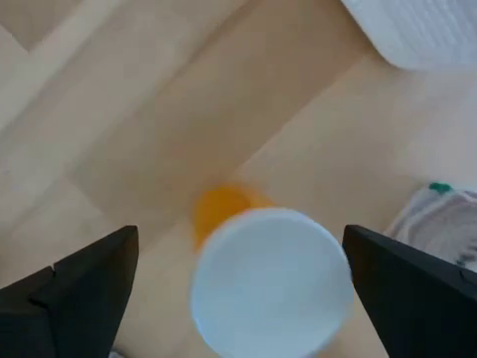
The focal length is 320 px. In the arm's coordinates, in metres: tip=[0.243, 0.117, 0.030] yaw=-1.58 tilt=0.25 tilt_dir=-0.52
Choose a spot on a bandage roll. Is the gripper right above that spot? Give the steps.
Bandage roll: pixel (467, 224)
Where the gripper would land: (235, 238)
Offset right in the picture ~ 0.112 m
Offset up in the picture ~ -0.005 m (measured parallel to the ground, though from here the point appears above the landing spot)
Picture right, in the arm's axes = (cos(yaw), sin(yaw)) = (cos(-1.58), sin(-1.58)) = (-0.009, -1.000)
Picture up, in the arm's axes = (-sin(yaw), cos(yaw)) = (1.000, -0.009)
Move = offset right * picture right + offset up * picture up = 0.112 * (-0.009, -1.000) + (-0.005) * (1.000, -0.009) = (-0.006, -0.112) m
Goal = tip + move = (0.243, 0.117) + (-0.006, -0.112) = (0.237, 0.005) m
Length of the move = sqrt((-0.006)**2 + (-0.112)**2) = 0.112 m
Lined up (within 0.02 m)? 0.112 >= 0.02, so no
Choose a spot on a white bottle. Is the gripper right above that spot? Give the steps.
White bottle: pixel (270, 283)
Where the gripper would land: (235, 238)
Offset right in the picture ~ 0.002 m
Offset up in the picture ~ -0.002 m
Picture right, in the arm's axes = (cos(yaw), sin(yaw)) = (cos(-1.58), sin(-1.58)) = (-0.009, -1.000)
Picture up, in the arm's axes = (-sin(yaw), cos(yaw)) = (1.000, -0.009)
Move = offset right * picture right + offset up * picture up = 0.002 * (-0.009, -1.000) + (-0.002) * (1.000, -0.009) = (-0.002, -0.002) m
Goal = tip + move = (0.243, 0.117) + (-0.002, -0.002) = (0.241, 0.115) m
Length of the move = sqrt((-0.002)**2 + (-0.002)**2) = 0.003 m
Lined up (within 0.02 m)? 0.003 < 0.02, so yes
